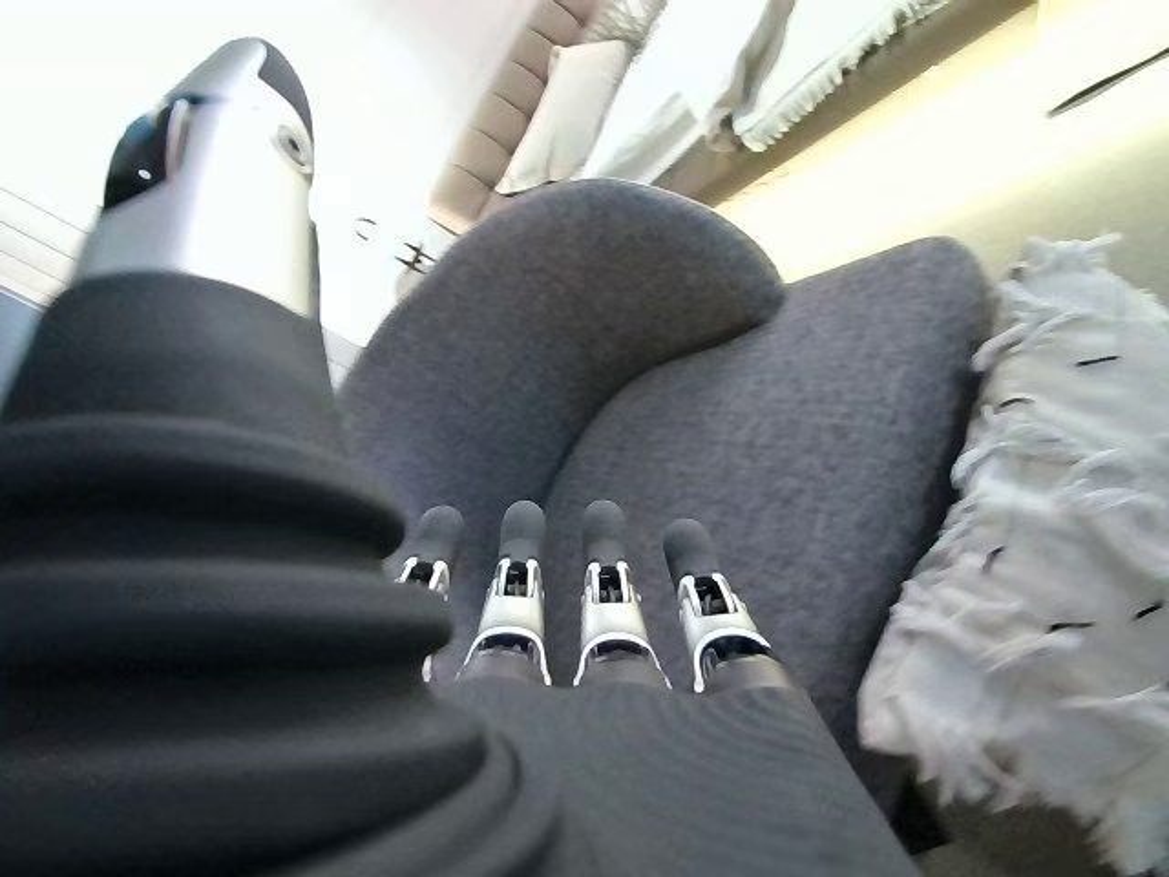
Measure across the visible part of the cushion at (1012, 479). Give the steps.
True size ≈ 40.3 cm
Edges: (1012, 267), (1012, 806)
Size in the image = 806 - 267 = 539 px
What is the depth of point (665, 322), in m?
0.783
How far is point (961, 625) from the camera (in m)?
0.385
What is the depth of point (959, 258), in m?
0.531
